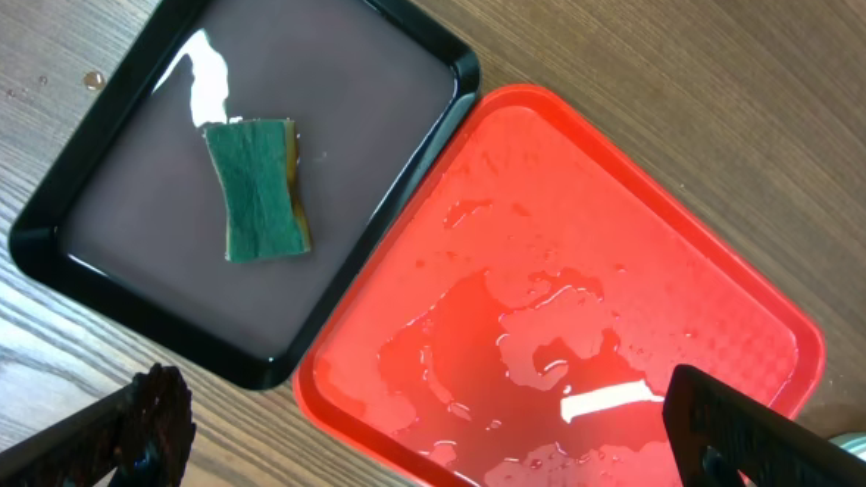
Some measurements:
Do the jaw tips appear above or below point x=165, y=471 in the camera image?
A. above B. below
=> A. above
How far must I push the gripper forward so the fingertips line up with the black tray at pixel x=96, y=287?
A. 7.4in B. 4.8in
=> A. 7.4in
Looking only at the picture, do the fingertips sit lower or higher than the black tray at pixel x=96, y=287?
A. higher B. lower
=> B. lower
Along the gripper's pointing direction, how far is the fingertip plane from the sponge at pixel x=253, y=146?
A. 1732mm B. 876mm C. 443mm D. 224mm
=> D. 224mm
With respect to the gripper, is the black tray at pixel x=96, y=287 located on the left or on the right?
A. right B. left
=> B. left
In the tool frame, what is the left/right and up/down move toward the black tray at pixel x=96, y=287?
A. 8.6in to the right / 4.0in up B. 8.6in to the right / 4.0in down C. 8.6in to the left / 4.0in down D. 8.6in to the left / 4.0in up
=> C. 8.6in to the left / 4.0in down
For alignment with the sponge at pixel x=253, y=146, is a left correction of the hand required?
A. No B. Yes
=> B. Yes
